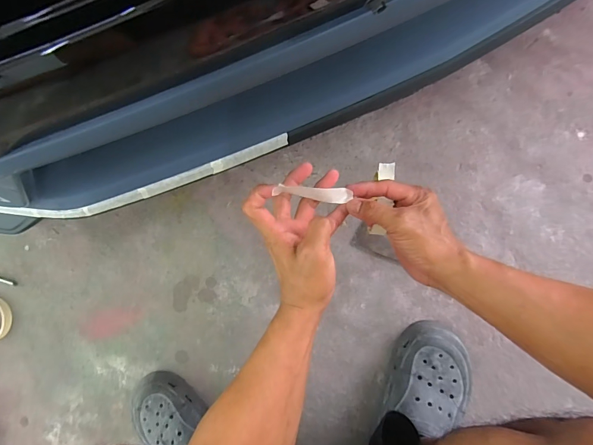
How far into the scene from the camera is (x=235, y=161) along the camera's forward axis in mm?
426

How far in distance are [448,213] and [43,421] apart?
2.718 feet

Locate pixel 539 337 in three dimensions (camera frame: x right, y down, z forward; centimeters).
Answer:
(21.0, 10.0, 32.7)

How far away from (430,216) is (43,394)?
739 mm

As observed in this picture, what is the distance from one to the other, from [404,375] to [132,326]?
47.4cm

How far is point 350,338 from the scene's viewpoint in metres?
0.61

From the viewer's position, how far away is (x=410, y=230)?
1.196 ft

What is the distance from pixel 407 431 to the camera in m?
0.48

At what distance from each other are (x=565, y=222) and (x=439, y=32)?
0.38 meters

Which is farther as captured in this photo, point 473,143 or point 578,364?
point 473,143

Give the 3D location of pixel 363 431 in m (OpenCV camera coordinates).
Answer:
(0.109, 0.350, 0.602)

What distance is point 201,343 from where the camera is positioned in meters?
0.62

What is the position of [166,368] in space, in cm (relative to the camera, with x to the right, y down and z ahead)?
(-23.8, 26.6, 62.3)

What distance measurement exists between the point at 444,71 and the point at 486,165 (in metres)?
0.24

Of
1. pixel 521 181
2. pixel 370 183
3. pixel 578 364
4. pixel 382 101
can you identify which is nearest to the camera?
pixel 578 364

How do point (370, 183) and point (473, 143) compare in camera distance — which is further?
point (473, 143)

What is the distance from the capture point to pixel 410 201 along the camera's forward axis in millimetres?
394

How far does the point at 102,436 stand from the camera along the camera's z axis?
2.050 feet

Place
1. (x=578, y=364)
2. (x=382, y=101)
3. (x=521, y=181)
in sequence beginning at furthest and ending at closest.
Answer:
(x=521, y=181) → (x=382, y=101) → (x=578, y=364)

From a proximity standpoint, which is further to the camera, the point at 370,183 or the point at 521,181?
the point at 521,181

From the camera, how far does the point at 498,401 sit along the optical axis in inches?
23.28

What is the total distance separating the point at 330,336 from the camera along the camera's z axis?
2.005ft

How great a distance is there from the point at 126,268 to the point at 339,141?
1.486 ft
